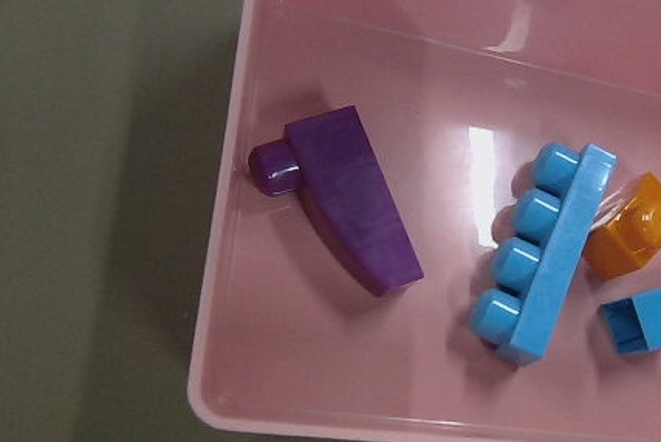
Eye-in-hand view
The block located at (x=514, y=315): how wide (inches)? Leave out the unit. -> 1.4
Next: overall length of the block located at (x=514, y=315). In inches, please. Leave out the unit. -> 4.7
